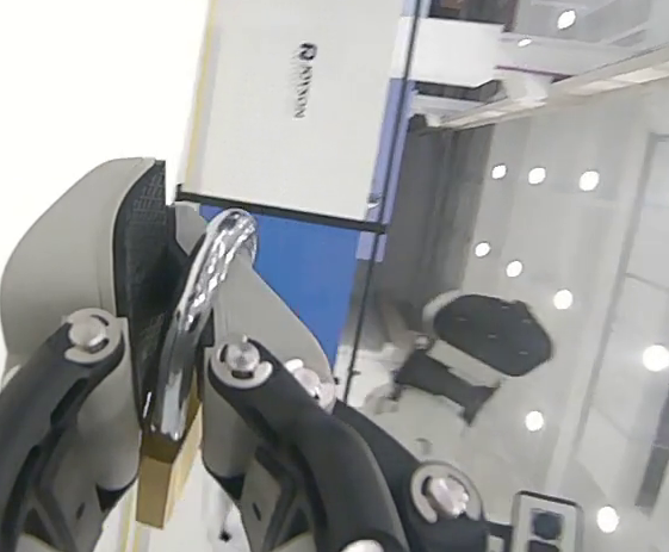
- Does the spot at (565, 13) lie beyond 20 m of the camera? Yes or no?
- No.
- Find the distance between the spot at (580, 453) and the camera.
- I'd estimate 9.81 m.
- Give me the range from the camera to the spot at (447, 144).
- Roughly 10.26 m.
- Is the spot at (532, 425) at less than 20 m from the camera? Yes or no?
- Yes.
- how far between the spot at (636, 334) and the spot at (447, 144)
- Just about 3.90 m.
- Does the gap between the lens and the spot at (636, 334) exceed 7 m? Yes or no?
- Yes.
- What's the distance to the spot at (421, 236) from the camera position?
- 10.41 m, roughly.
